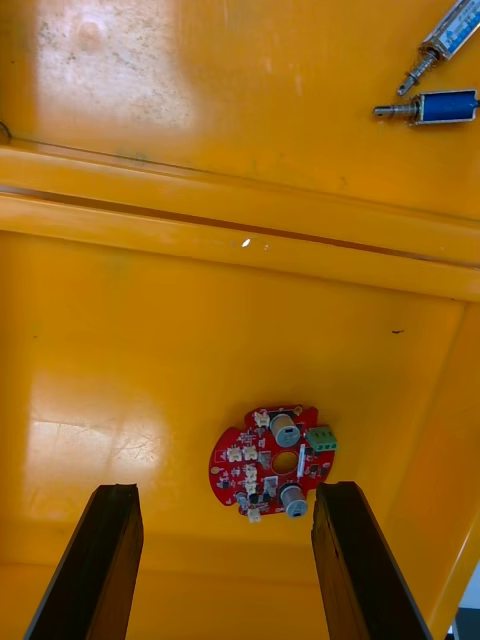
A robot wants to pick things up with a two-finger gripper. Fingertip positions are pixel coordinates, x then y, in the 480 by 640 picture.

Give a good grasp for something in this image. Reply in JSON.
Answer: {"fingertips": [[197, 480], [312, 492]]}

